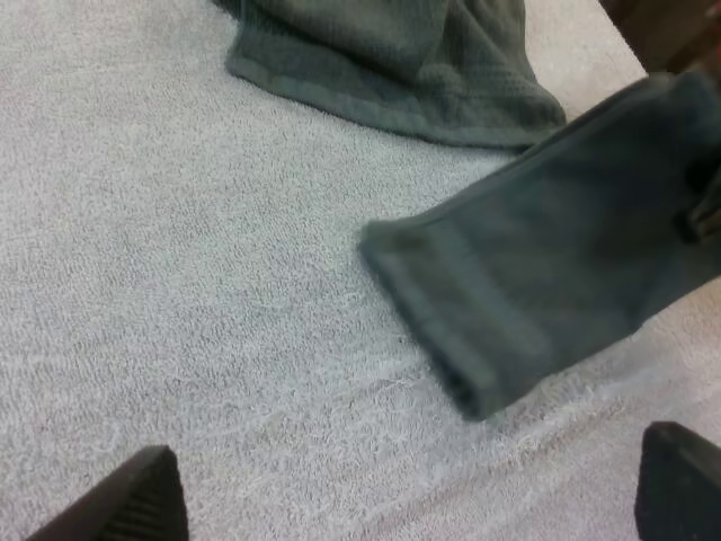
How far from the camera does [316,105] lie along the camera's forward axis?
18.03 inches

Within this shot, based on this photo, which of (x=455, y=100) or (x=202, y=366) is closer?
(x=202, y=366)

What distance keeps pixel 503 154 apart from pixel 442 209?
90 millimetres

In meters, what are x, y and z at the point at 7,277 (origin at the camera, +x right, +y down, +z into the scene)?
(-0.181, -0.003, 0.340)

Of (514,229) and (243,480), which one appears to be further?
(514,229)

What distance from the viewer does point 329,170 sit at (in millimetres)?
447

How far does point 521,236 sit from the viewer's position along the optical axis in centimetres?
45.4

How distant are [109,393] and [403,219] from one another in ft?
0.697

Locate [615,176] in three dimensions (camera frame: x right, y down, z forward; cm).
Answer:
(14.3, -6.3, 41.0)

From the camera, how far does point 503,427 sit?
42.0 cm

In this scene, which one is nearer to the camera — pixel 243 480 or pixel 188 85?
pixel 243 480

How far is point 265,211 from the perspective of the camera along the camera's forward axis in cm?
41.5

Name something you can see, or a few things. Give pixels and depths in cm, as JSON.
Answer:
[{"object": "crumpled towel", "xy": [394, 56], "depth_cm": 47.1}]

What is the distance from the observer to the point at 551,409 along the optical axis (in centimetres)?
44.0

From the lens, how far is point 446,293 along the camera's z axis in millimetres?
433

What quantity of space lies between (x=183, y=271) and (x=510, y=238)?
8.33 inches

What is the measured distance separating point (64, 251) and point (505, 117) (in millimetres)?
326

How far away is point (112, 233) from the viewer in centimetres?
37.0
